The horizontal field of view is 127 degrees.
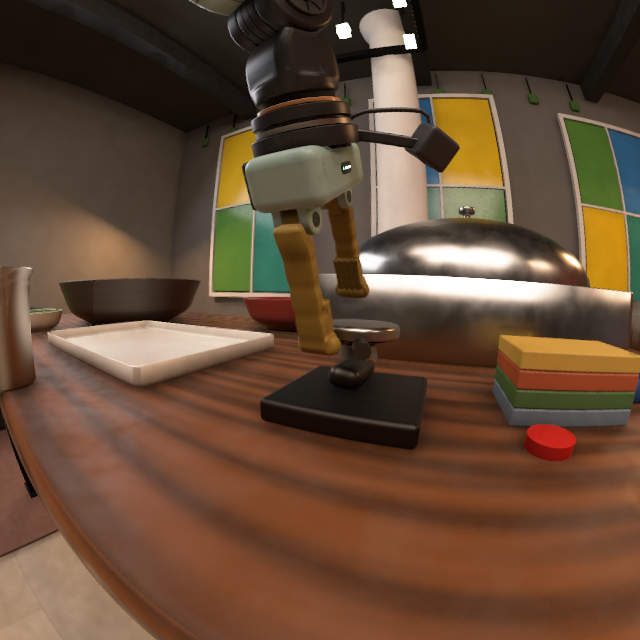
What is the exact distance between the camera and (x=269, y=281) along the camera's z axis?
126.96 inches

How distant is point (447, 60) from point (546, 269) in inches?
134.81

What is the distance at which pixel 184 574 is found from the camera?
69 mm

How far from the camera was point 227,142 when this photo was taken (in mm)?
3342

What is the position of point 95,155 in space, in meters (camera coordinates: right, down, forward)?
(-2.837, -2.078, 2.456)

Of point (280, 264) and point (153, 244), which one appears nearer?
point (280, 264)

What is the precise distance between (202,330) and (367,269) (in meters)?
0.354

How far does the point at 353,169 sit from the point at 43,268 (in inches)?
145.24

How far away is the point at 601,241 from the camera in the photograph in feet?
5.887

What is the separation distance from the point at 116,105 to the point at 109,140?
0.573m

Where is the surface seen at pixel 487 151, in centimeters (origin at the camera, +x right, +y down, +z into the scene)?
(164.7, -165.7, 217.9)

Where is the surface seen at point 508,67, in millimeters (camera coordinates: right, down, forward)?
(2103, -2817, 1842)

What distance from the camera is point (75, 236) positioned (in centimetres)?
247.2

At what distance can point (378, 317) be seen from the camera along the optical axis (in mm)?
431

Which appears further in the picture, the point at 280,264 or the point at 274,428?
the point at 280,264

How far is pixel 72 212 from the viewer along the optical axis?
237.0cm

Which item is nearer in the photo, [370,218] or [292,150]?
[292,150]

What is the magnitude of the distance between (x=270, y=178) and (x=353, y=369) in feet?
0.523

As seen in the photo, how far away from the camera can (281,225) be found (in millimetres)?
160

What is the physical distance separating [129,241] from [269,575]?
4.228m

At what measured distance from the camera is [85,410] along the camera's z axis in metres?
0.184

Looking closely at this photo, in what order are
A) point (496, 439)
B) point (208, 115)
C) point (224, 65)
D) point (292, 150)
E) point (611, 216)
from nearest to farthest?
point (292, 150) → point (496, 439) → point (611, 216) → point (224, 65) → point (208, 115)

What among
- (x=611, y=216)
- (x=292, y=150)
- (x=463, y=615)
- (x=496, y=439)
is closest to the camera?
(x=463, y=615)
